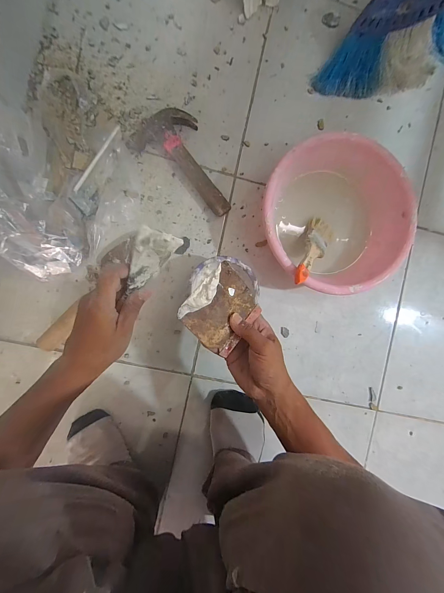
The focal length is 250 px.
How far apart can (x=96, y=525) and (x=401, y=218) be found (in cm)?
59.4

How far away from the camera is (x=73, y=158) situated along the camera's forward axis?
44.1cm

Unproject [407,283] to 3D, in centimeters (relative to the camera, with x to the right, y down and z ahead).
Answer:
(39.7, -2.8, 54.0)

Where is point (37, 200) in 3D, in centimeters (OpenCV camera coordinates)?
(-30.2, -15.7, 40.3)

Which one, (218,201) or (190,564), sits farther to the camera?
(218,201)

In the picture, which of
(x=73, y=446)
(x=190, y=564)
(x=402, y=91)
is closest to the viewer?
(x=190, y=564)

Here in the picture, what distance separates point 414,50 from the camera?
0.505 m

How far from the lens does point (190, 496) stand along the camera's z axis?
497 millimetres

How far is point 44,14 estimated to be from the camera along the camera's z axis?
17.31 inches

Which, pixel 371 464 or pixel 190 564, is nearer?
pixel 190 564

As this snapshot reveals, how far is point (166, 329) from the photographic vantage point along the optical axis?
49.0cm

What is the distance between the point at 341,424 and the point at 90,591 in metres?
0.520

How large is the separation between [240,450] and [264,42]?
78.2 centimetres

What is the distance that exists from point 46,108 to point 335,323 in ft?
2.217

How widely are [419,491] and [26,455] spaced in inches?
29.12

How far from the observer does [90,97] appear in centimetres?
45.4

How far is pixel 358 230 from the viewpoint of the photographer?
50.1 cm

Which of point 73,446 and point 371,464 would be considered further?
point 371,464

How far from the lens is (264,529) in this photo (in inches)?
6.66

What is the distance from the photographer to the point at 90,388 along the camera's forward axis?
466mm

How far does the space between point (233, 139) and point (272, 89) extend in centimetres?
13.0

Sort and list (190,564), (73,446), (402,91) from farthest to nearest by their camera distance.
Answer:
(402,91) > (73,446) > (190,564)

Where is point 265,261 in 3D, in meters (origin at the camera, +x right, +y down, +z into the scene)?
(0.087, -0.071, 0.505)
